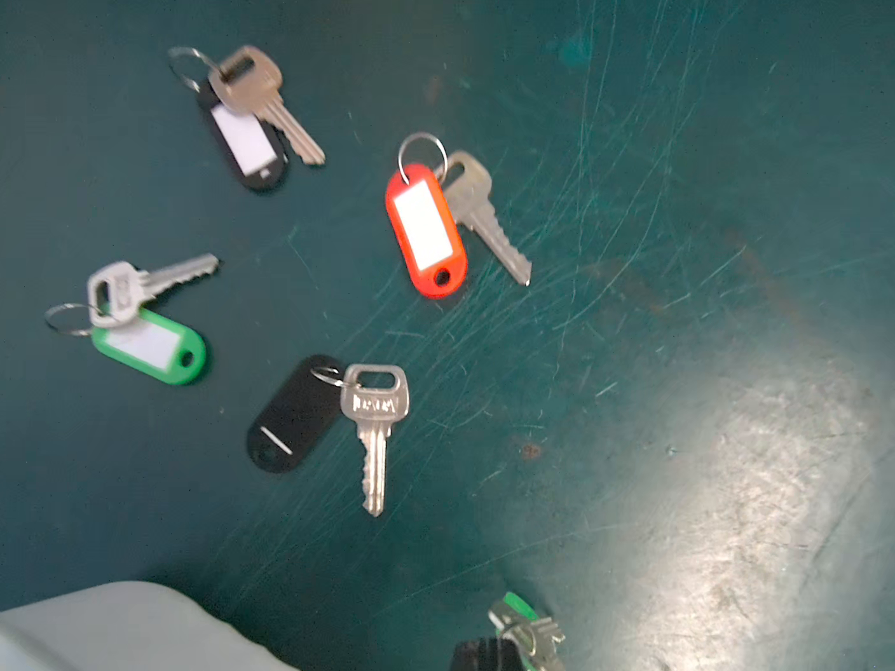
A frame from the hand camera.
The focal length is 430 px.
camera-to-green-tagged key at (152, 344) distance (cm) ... 16.4
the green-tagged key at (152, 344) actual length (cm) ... 3.9
